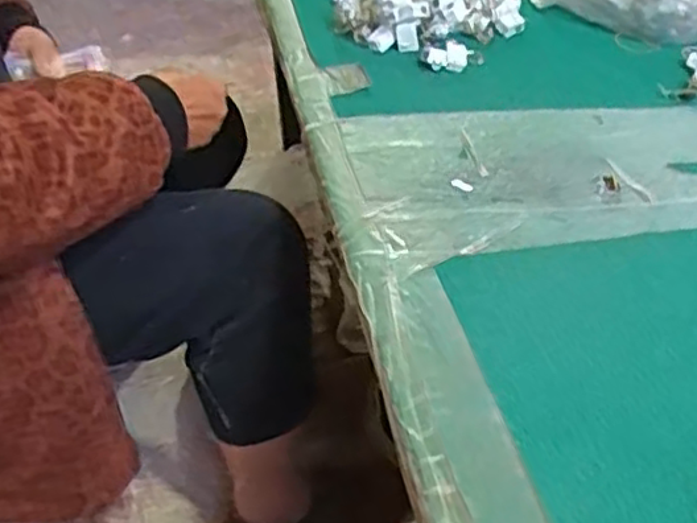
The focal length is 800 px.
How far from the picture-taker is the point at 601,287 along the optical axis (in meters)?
0.524

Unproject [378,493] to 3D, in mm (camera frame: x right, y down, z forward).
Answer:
(37, 279, 974)

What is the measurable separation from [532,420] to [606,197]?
232mm

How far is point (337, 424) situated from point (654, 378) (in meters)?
0.674

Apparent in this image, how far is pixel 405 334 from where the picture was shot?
50.2 cm

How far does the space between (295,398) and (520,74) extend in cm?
38.7

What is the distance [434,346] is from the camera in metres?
0.495

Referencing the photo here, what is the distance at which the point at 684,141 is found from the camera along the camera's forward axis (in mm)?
662

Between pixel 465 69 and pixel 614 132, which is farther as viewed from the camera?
pixel 465 69

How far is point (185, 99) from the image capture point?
0.758 metres

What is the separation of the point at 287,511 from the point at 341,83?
0.511m

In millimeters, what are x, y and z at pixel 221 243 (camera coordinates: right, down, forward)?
(-108, -16, 719)

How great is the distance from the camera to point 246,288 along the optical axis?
716mm

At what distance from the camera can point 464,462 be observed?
0.423 metres

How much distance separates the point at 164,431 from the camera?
1.197 metres

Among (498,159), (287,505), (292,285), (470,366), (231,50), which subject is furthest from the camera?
(231,50)

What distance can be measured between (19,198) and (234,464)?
0.444 m

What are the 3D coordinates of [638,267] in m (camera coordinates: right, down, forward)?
(0.202, 0.004, 0.540)

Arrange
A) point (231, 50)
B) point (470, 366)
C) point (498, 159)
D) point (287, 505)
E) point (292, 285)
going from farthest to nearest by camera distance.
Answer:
point (231, 50) → point (287, 505) → point (292, 285) → point (498, 159) → point (470, 366)

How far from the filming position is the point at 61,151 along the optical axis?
0.614 meters

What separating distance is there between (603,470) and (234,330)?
0.413 m

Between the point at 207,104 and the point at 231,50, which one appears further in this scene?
the point at 231,50
